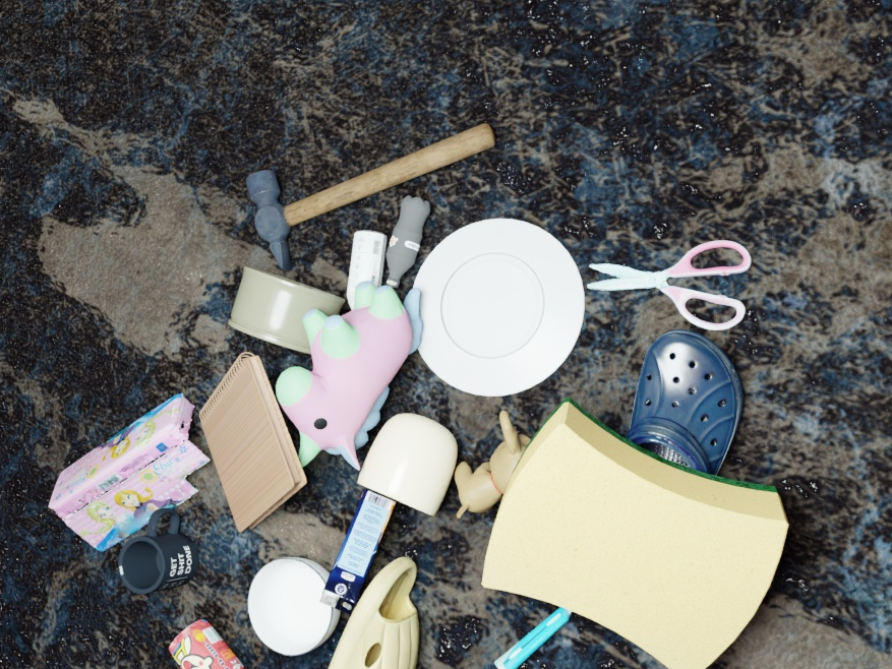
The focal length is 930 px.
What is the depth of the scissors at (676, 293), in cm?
100.8
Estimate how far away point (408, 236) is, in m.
1.103
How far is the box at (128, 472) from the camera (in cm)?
125.3
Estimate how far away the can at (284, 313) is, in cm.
112.8
